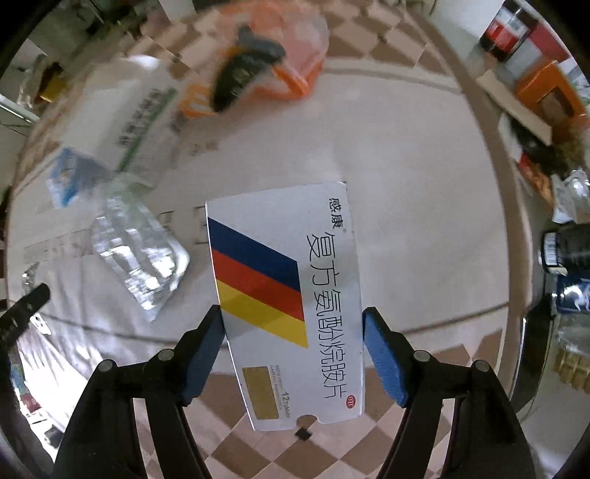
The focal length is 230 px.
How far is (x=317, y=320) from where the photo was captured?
0.119 metres

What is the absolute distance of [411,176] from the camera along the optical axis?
20.1cm

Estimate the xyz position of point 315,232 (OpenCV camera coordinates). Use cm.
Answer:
(1.0, -0.9, 11.8)

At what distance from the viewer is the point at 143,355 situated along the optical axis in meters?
0.186

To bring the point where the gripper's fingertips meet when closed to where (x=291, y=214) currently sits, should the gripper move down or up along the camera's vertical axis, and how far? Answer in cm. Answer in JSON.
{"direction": "up", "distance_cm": 5.4}

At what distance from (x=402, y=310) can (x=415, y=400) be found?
6.24 inches

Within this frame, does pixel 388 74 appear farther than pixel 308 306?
Yes

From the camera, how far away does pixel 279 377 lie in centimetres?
11.9

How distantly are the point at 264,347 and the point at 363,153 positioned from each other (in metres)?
0.194

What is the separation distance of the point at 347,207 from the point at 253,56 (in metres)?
0.162

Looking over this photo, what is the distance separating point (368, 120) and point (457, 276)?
19.4 centimetres

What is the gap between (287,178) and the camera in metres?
0.211

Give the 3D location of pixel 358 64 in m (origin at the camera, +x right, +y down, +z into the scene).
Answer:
(0.082, -0.238, 0.212)

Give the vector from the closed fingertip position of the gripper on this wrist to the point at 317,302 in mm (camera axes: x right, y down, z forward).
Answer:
(11, -8, -10)

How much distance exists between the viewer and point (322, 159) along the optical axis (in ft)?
0.688

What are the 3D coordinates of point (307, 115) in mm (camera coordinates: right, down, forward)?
(13, -143, 213)

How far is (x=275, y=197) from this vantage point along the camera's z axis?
0.381ft

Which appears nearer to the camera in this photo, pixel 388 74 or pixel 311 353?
pixel 311 353

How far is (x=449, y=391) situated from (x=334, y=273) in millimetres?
82

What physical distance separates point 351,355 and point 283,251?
0.072 m

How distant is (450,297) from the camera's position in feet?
0.643

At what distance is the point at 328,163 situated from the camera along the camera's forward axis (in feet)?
0.685

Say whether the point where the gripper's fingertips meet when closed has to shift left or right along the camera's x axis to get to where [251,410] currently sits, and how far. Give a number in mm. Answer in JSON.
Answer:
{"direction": "left", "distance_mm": 29}

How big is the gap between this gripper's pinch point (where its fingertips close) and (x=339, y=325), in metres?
0.026

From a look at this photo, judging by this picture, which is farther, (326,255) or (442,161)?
(442,161)
